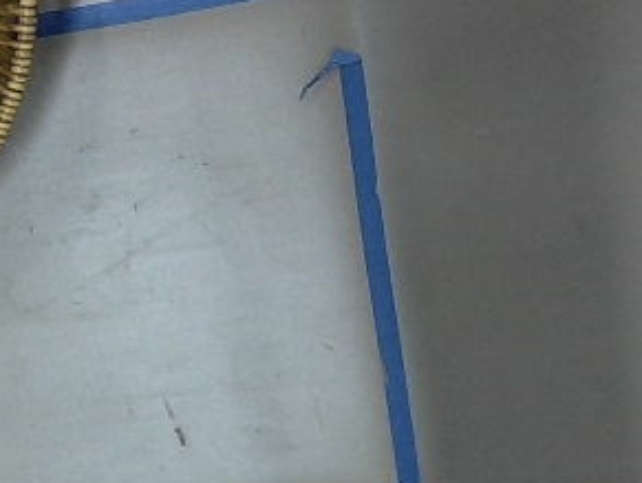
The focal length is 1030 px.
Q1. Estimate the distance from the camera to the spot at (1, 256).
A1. 45.0 cm.

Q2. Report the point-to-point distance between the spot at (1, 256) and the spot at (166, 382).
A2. I get 9.3 cm.

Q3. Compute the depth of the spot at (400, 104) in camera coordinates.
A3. Approximately 43.1 cm.

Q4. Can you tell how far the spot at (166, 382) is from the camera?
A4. Looks like 46.5 cm.

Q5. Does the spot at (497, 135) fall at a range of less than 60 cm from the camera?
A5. yes

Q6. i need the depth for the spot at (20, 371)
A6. It's roughly 46.4 cm from the lens.

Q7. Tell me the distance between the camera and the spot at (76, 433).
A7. 47.2 cm.

